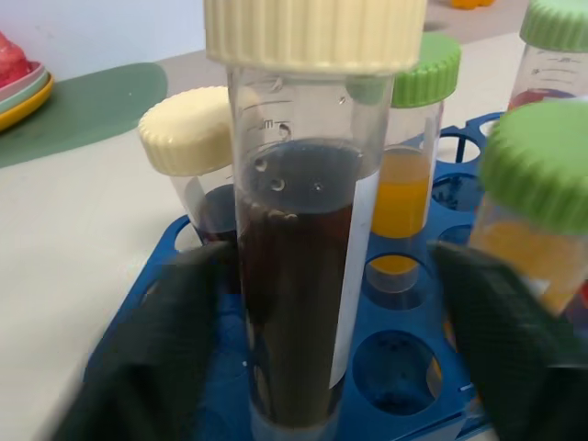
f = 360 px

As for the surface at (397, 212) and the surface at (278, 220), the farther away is the surface at (397, 212).
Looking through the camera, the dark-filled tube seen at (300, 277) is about 7.3 cm away.
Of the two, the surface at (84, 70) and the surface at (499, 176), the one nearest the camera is the surface at (499, 176).
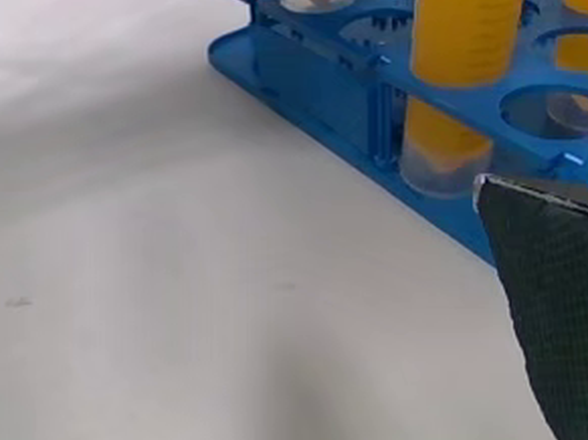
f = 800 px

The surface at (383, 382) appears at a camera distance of 20.2 cm.
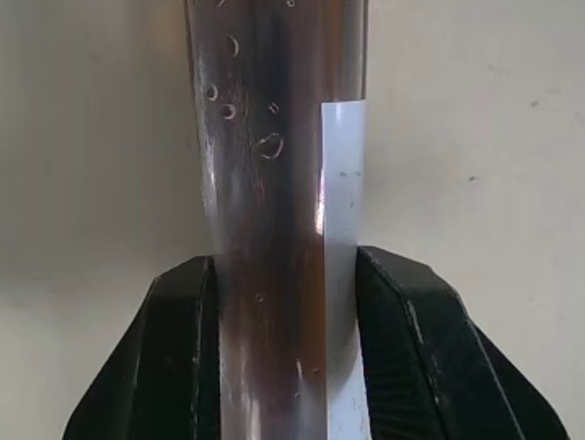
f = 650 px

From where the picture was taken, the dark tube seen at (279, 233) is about 9.0 cm away.
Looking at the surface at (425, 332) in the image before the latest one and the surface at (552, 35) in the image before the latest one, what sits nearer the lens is the surface at (425, 332) in the image before the latest one.
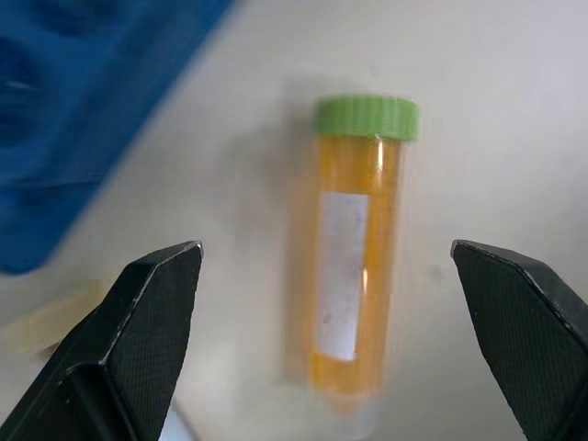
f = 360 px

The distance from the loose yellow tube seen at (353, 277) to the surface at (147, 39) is 9.4 cm.
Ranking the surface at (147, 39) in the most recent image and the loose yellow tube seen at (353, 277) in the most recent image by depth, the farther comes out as the loose yellow tube seen at (353, 277) in the most recent image.
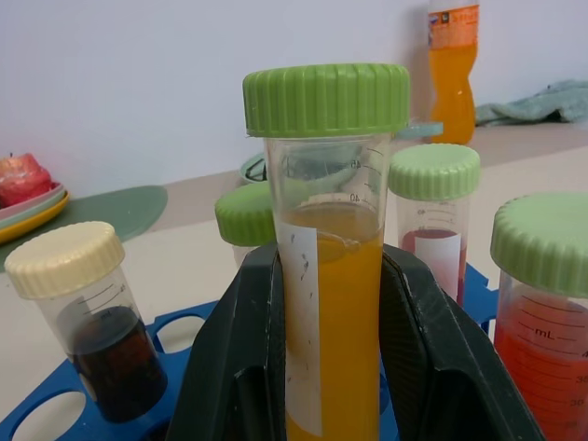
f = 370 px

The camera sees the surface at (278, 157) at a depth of 7.5 cm.
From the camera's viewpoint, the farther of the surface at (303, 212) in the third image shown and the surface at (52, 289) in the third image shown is the surface at (52, 289) in the third image shown.
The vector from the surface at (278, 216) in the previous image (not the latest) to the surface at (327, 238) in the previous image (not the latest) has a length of 2.5 cm.
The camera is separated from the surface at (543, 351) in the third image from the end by 12.8 cm.
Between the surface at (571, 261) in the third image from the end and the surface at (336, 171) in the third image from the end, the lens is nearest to the surface at (336, 171) in the third image from the end.
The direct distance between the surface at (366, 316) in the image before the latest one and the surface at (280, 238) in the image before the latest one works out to 4.3 cm.
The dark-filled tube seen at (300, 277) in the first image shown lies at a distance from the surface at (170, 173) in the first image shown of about 5.9 cm.
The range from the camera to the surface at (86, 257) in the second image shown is 24.2 cm.
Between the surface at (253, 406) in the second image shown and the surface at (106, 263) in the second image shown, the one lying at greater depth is the surface at (106, 263) in the second image shown.
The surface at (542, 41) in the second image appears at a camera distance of 25.7 cm.
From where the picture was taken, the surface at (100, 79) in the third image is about 10.9 cm away.
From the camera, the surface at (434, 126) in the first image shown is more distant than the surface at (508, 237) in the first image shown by 4.6 cm.
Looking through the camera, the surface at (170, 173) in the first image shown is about 10.9 cm away.
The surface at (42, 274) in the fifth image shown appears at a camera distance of 11.5 cm.
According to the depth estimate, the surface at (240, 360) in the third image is 9.7 cm from the camera.
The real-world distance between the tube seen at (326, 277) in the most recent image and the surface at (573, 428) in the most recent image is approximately 8.9 cm.
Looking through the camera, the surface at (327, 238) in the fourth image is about 12.3 cm away.
